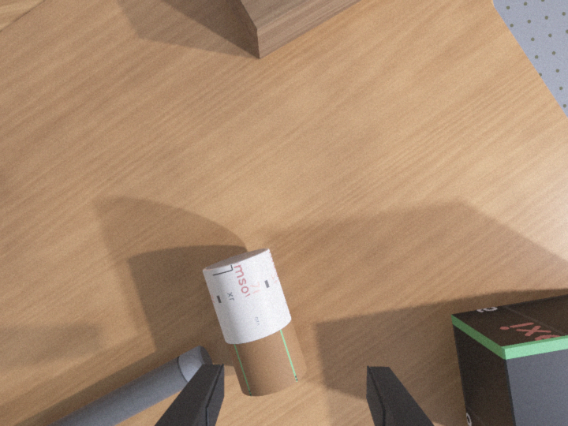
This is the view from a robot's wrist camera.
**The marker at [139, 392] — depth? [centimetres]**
The depth is 21.4 centimetres.

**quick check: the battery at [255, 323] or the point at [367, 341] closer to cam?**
That's the battery at [255, 323].

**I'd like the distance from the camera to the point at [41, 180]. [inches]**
Its depth is about 8.8 inches.

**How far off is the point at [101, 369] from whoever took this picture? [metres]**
The depth is 0.228 metres.

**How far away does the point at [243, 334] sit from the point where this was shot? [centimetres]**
The point at [243, 334] sits about 19.7 centimetres away.

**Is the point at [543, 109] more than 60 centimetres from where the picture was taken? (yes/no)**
no

